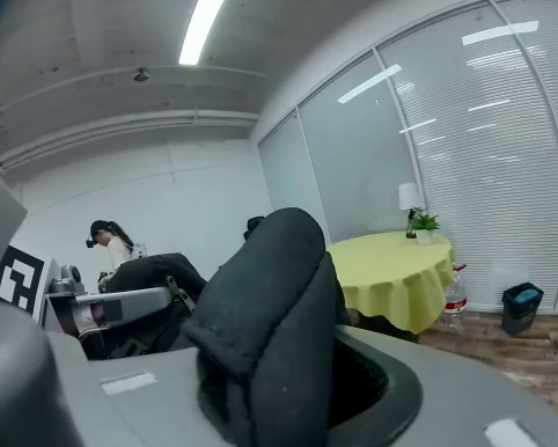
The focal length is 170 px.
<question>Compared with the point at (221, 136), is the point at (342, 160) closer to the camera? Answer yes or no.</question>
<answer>yes</answer>
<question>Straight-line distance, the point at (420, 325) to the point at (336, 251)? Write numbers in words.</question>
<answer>eighty-one centimetres</answer>
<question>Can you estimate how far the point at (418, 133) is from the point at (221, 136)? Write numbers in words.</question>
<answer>two hundred eighty-six centimetres</answer>
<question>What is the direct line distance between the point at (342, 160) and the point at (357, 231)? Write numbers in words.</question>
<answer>seventy-five centimetres</answer>
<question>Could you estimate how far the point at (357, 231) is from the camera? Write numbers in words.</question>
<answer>one hundred sixty-eight centimetres</answer>
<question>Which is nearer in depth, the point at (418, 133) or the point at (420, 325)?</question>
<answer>the point at (420, 325)</answer>
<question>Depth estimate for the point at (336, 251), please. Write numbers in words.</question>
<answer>one hundred twenty-eight centimetres</answer>
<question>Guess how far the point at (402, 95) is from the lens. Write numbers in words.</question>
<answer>one hundred centimetres</answer>
